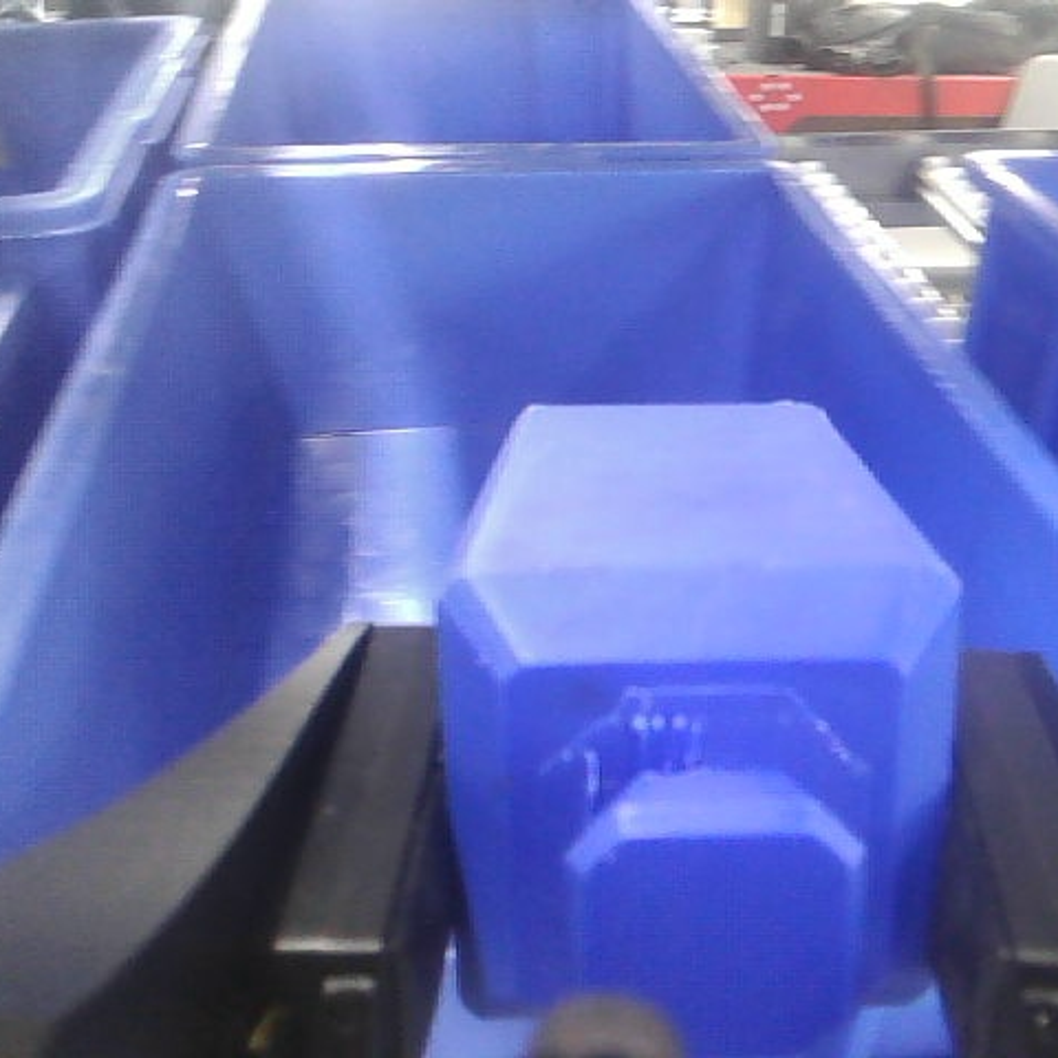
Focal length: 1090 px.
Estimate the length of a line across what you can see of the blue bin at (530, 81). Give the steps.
True size: about 34.2 cm
Edge pixels: (201, 81), (721, 81)
Size in pixels = 721 - 201 = 520 px
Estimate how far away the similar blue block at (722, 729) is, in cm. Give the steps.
True size: about 4.1 cm
Edge pixels: (446, 729), (951, 729)
Size in pixels = 951 - 446 = 505 px
Distance from the camera = focal length * true size / size in pixels = 1090 * 4.1 / 505 = 8.8 cm
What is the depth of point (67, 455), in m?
0.38
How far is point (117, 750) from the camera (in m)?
0.37
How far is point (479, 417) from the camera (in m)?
0.69
